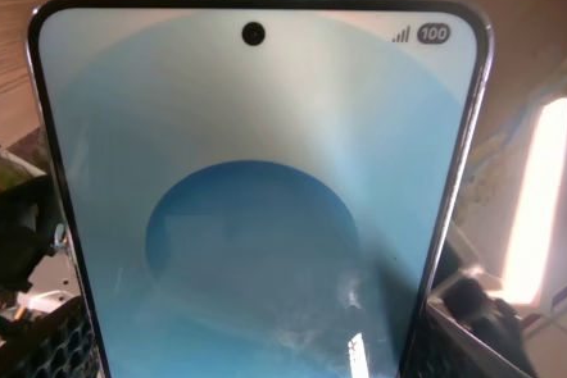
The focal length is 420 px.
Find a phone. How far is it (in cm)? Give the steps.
Location: (259, 117)
Edge pixels: (60, 196), (453, 200)
Span in pixels = sqrt((453 - 60)**2 + (200 - 196)**2) = 393 px
Real span ~ 7.0 cm
Depth = focal length * real span / span in pixels = 420 * 7.0 / 393 = 7.5 cm
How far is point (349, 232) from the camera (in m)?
0.077
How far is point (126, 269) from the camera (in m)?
0.081
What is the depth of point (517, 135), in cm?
287.9
